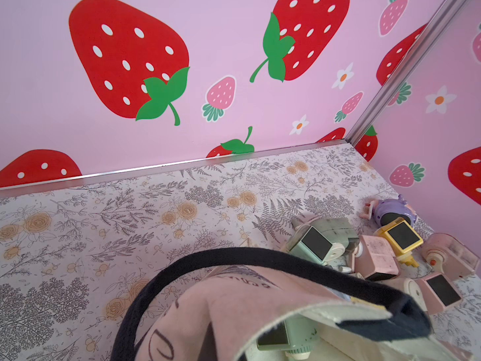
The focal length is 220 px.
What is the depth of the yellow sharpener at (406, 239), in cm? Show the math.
Actual span: about 5.4 cm
Endpoints: (394, 251), (415, 232)
Span in pixels = sqrt((415 - 394)^2 + (251 - 232)^2) = 28 px
Depth = focal length * actual span / span in pixels = 220 * 5.4 / 28 = 42.4 cm
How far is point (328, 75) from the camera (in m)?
0.525
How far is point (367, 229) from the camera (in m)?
0.521
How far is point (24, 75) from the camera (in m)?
0.302
